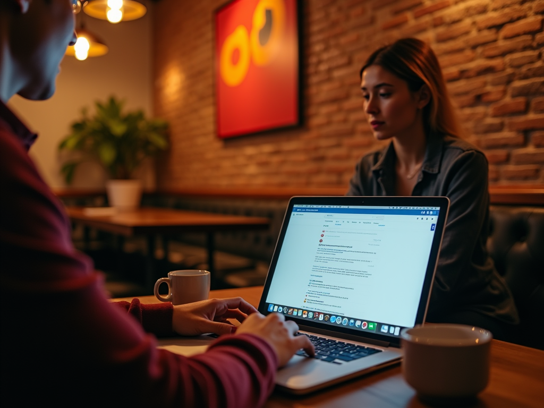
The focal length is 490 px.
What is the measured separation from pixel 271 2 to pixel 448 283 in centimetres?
320

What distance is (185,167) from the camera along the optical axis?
557cm

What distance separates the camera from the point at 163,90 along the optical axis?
6.10 metres

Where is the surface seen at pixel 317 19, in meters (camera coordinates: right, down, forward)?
(0.33, -1.32, 3.52)

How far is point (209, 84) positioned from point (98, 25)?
2.02 m

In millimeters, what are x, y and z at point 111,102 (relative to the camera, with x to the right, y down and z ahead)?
(-1859, -1177, 5680)

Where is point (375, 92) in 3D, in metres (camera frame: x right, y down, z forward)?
(0.38, -0.41, 1.78)

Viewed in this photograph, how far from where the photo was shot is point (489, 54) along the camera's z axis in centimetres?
238

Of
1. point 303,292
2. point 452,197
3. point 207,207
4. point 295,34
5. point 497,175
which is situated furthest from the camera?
point 207,207

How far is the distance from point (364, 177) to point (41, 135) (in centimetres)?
498

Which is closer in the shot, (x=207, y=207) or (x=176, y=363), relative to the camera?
(x=176, y=363)

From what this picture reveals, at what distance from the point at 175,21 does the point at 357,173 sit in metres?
4.60

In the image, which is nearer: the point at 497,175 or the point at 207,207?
the point at 497,175

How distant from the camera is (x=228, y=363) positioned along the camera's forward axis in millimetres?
585

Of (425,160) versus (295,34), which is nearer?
(425,160)

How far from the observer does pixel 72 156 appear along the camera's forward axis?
19.4ft

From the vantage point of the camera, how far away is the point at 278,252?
1.04 meters

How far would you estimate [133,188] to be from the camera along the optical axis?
4.53 meters

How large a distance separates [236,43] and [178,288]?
3776 mm

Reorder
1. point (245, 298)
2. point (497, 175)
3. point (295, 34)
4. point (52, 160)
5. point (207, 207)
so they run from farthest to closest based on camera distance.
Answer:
1. point (52, 160)
2. point (207, 207)
3. point (295, 34)
4. point (497, 175)
5. point (245, 298)

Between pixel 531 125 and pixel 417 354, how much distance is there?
1.98m

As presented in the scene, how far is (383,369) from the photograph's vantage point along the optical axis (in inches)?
28.4

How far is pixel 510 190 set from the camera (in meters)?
1.95
